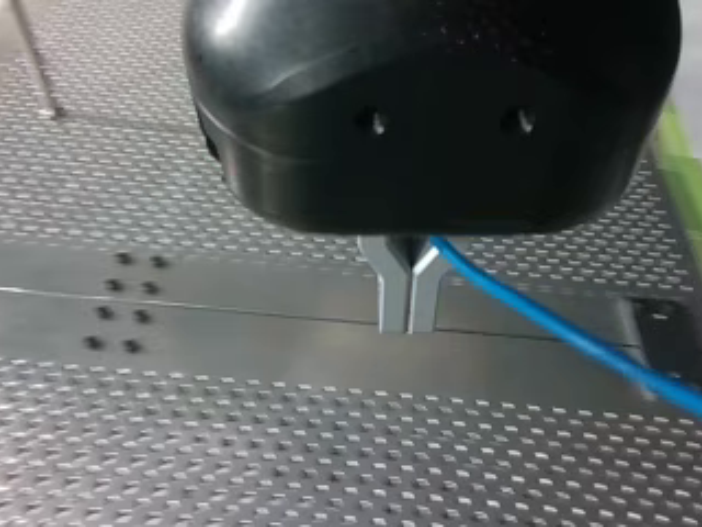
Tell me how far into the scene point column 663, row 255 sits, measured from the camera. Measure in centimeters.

roughly 63.6 cm

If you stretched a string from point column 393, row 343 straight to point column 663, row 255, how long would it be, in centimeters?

roughly 28.7 cm

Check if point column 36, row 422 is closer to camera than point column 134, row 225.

yes

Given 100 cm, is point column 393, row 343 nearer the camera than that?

yes

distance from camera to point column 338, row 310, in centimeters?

roughly 57.0 cm

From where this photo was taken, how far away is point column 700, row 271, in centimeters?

roughly 62.6 cm

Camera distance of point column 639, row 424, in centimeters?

roughly 51.2 cm

